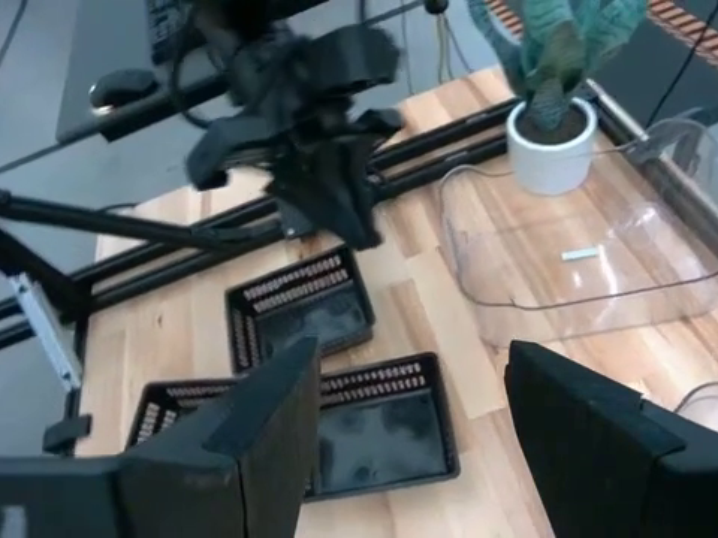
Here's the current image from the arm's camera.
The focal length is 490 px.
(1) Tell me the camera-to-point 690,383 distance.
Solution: 0.42 meters
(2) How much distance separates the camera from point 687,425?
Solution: 0.07 meters
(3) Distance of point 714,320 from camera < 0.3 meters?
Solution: no
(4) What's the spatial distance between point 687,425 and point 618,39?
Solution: 0.50 meters
